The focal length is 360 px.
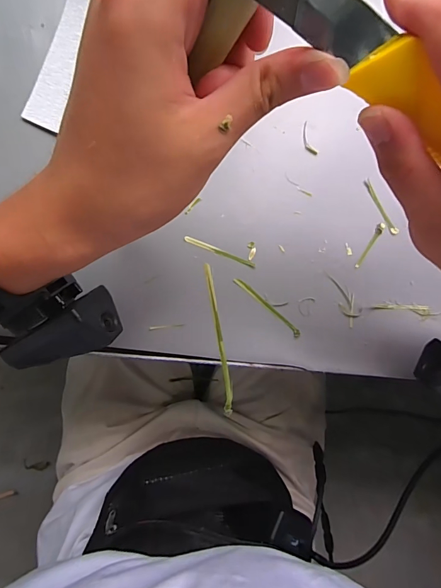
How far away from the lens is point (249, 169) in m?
0.28

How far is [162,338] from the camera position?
0.27 meters

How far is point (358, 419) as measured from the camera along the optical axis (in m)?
1.11

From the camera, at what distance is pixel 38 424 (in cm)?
101.5

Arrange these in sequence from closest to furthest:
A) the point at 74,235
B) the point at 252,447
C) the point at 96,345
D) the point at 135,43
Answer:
the point at 135,43 < the point at 74,235 < the point at 96,345 < the point at 252,447

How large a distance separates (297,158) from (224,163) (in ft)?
0.19

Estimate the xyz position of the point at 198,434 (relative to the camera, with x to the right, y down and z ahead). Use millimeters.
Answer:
(-32, 200, 514)

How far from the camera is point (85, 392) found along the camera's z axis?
1.668 feet

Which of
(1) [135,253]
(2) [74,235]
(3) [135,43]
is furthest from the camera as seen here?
(1) [135,253]

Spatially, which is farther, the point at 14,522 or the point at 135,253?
the point at 14,522

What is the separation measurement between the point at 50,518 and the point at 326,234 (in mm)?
499

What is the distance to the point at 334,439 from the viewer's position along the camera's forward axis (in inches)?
44.42

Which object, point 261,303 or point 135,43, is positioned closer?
point 135,43

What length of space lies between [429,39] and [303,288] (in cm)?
17.9

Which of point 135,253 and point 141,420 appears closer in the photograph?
point 135,253

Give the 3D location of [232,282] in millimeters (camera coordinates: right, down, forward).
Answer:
(9, -8, 277)

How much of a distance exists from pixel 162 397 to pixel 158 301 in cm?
30.1

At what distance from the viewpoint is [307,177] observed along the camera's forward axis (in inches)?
11.45

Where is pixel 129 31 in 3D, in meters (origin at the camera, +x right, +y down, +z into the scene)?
(-0.029, -0.084, 0.116)

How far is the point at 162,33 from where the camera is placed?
119mm

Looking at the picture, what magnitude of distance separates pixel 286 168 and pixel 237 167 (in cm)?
4.0

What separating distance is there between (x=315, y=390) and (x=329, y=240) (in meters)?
0.34

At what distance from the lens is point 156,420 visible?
1.674ft
